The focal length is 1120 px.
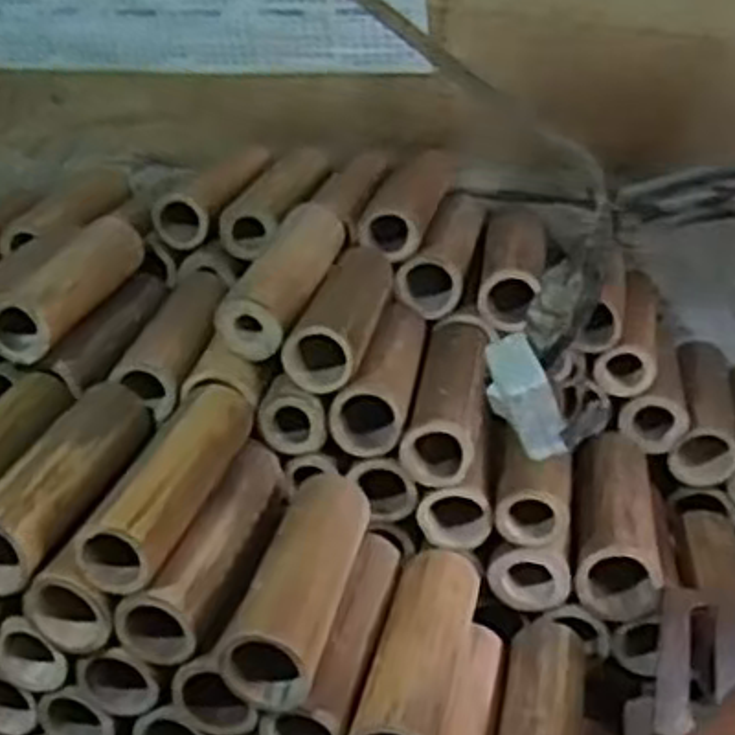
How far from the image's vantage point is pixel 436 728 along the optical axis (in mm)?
646

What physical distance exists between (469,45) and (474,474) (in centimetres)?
40.9

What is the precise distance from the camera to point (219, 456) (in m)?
0.738

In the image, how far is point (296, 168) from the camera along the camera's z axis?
105.0cm

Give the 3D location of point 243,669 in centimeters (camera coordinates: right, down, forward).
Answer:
(-7.1, 17.3, 63.4)

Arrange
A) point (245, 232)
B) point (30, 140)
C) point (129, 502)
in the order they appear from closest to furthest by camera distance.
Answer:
1. point (129, 502)
2. point (245, 232)
3. point (30, 140)

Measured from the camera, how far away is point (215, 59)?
107.3 cm

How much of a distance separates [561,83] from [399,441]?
405 mm

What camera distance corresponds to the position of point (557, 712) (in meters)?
0.703

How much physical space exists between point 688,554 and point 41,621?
0.498 m

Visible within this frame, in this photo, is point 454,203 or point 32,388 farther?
point 454,203

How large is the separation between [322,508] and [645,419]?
325 mm

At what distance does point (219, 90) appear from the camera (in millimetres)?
1085

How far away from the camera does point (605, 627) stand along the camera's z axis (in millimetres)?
815

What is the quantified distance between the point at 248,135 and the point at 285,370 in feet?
1.304

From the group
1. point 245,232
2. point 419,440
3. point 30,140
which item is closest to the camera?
point 419,440

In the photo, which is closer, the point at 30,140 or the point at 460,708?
the point at 460,708

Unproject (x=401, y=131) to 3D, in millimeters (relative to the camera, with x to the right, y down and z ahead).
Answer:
(31, -220, 1051)

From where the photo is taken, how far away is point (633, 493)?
2.800ft

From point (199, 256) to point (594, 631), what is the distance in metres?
0.443

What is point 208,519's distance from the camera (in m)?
0.707

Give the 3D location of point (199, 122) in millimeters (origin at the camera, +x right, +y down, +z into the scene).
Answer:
(-168, -246, 1111)

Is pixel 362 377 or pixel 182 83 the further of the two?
pixel 182 83
